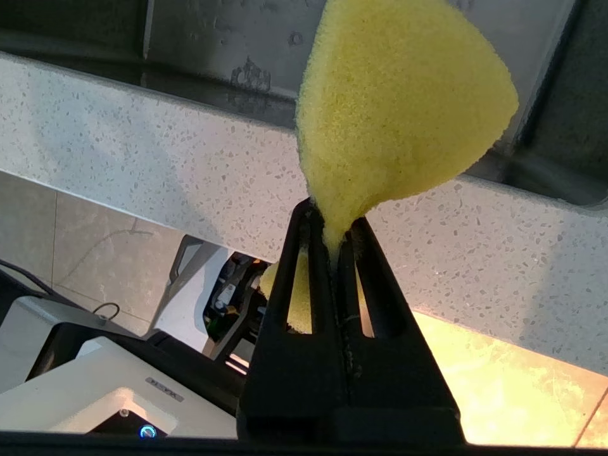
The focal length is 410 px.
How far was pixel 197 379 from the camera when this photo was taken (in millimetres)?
442

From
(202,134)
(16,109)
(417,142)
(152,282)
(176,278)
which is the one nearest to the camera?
(417,142)

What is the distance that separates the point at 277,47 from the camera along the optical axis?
49.9cm

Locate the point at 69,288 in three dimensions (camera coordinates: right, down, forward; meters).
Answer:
(-0.872, 0.224, 1.470)

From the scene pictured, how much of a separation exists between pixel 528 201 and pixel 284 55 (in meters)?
0.347

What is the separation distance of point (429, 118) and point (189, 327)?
1118 millimetres

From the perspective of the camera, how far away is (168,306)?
3.745ft

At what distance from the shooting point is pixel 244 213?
318mm

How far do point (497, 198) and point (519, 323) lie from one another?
0.298 ft

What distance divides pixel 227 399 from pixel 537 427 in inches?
45.17

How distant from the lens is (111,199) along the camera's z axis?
34.8 centimetres

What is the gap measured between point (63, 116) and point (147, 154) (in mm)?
86

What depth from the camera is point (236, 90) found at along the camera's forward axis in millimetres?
488

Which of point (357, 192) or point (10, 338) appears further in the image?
point (10, 338)

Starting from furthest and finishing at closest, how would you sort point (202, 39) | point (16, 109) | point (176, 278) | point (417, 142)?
point (176, 278), point (202, 39), point (16, 109), point (417, 142)

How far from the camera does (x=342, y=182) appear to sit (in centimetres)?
12.3

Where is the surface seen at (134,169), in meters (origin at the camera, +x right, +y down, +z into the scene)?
(-0.142, -0.049, 0.334)

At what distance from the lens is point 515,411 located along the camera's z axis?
1.203 m

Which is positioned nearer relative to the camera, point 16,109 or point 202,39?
point 16,109

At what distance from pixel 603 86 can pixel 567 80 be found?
8.3 centimetres

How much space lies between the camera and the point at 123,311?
142.4cm

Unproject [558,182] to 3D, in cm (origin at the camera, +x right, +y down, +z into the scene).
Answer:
(19.6, -3.5, 32.1)

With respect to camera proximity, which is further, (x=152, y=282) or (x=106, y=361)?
(x=152, y=282)
